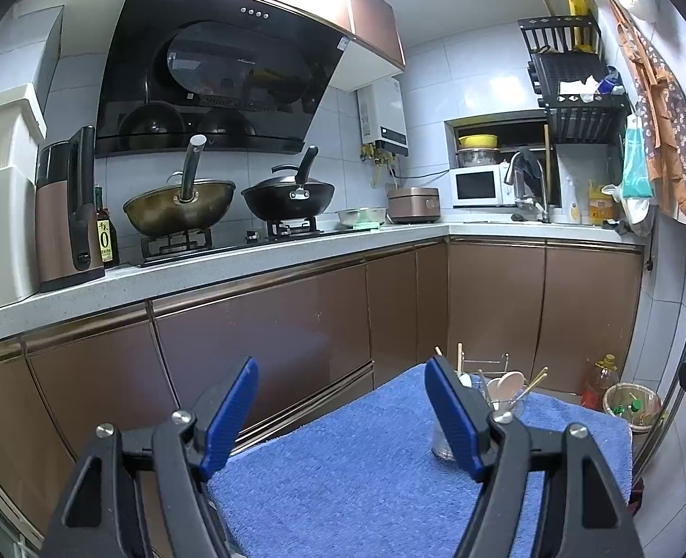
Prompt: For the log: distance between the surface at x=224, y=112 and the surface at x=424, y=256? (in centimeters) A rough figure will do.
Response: 91

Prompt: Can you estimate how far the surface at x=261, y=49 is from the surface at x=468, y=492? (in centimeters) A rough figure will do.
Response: 123

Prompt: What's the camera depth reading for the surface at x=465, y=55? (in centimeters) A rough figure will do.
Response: 133

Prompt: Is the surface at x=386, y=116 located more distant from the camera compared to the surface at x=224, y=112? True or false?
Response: true

